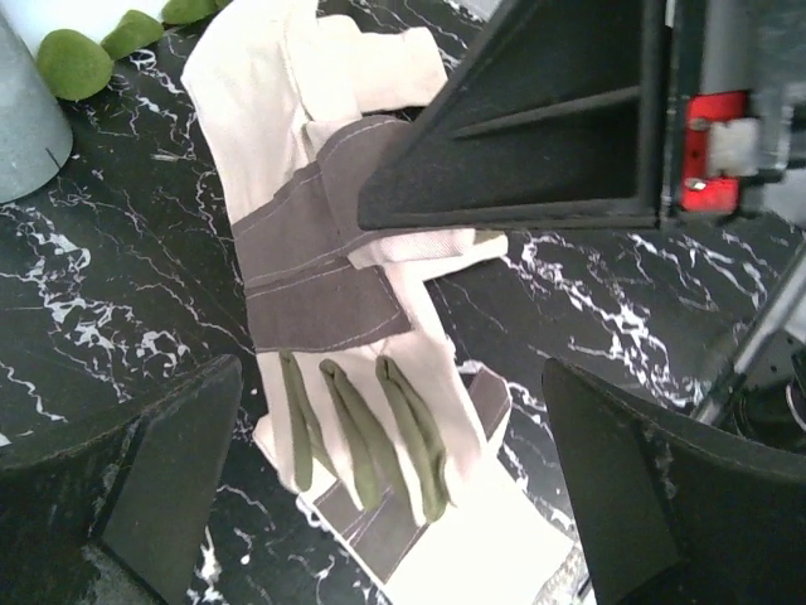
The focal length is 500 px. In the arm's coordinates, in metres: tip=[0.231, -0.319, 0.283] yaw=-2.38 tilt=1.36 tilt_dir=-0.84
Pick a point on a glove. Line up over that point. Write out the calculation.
Glove: pixel (300, 81)
Where the gripper would land: (351, 490)
Gap right in the picture ≈ -0.036 m
Gap up in the picture ≈ 0.105 m
Picture right, in the arm's axes = (cos(yaw), sin(yaw)) = (cos(-2.38), sin(-2.38)) = (-0.724, -0.690)
Picture up, in the arm's axes = (-sin(yaw), cos(yaw)) = (0.690, -0.724)
Move = gap right × picture right + gap up × picture up = -0.036 × (-0.724, -0.690) + 0.105 × (0.690, -0.724) = (0.099, -0.051) m
New position = tip + move = (0.231, -0.319) + (0.099, -0.051) = (0.330, -0.370) m
Distance to move = √(0.099² + (-0.051)²) = 0.111 m
Already lined up (within 0.02 m)? 0.111 ≥ 0.02, so no
